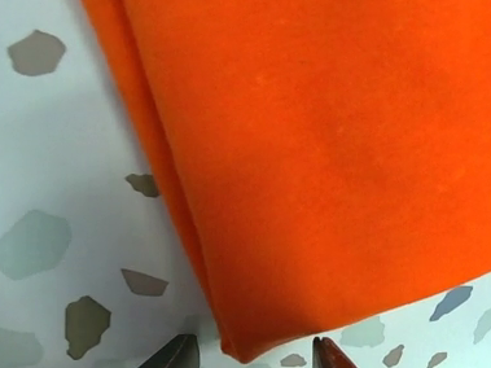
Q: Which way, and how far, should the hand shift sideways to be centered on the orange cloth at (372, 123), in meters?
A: right 0.029 m
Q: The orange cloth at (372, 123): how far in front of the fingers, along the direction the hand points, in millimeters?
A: approximately 19 mm
